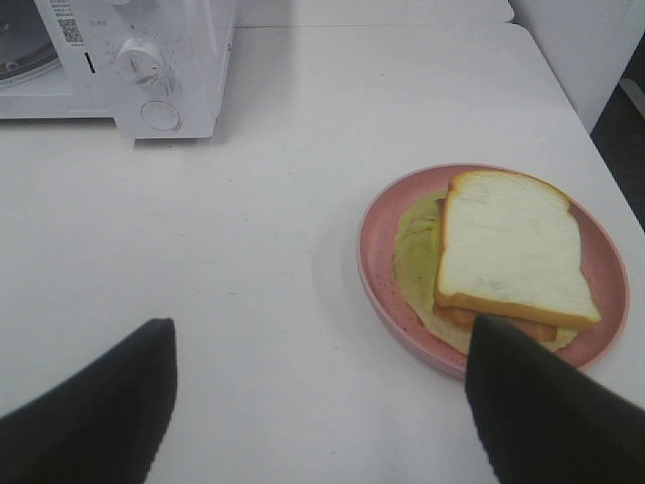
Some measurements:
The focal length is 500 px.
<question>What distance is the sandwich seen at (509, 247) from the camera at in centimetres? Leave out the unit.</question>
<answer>38.3</answer>
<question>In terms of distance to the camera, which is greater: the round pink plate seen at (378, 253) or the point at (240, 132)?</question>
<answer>point at (240, 132)</answer>
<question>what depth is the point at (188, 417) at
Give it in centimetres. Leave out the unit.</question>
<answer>35.2</answer>
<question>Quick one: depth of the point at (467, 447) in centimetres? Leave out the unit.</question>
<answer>34.0</answer>
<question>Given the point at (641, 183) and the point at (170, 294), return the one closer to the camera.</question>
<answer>point at (170, 294)</answer>
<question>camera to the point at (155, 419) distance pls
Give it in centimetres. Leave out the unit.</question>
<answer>10.5</answer>
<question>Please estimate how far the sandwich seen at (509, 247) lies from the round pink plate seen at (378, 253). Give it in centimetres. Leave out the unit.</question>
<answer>10.7</answer>
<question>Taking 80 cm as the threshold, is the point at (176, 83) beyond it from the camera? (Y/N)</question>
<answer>N</answer>
